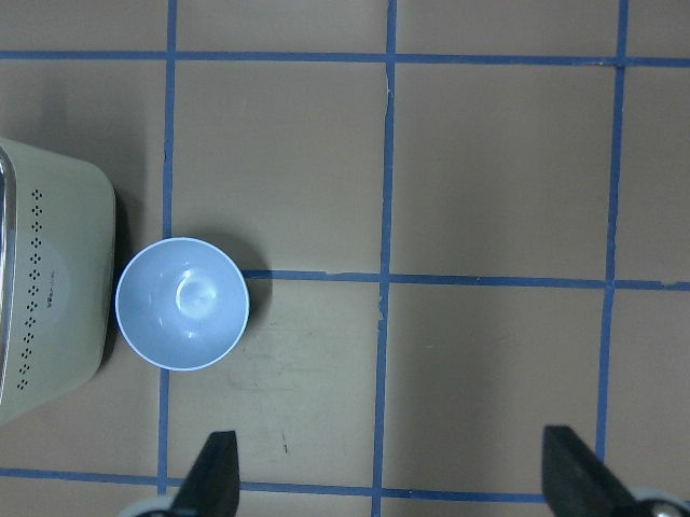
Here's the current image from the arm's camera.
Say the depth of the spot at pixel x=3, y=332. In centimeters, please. 39.9 cm from the camera.
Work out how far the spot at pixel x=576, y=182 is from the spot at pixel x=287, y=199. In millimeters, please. Best guess: 306 mm.
